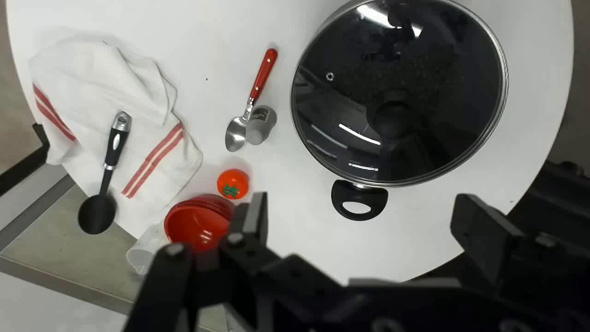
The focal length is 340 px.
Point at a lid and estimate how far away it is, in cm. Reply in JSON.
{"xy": [428, 78], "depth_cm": 47.1}
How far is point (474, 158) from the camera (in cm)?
55.4
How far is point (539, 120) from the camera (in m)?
0.499
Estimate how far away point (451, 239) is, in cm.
66.1
